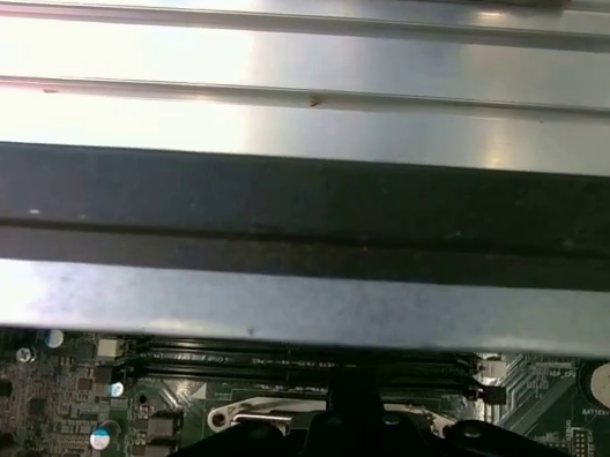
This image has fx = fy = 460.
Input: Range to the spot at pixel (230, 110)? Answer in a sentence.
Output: It's 0.231 m away.
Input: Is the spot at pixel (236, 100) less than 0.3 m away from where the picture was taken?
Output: yep
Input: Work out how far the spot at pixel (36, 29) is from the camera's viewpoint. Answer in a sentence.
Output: That's 0.233 m.
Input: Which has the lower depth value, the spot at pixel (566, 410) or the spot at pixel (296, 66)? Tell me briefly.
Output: Going with the spot at pixel (566, 410).
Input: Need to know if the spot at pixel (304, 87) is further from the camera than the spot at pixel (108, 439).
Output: yep
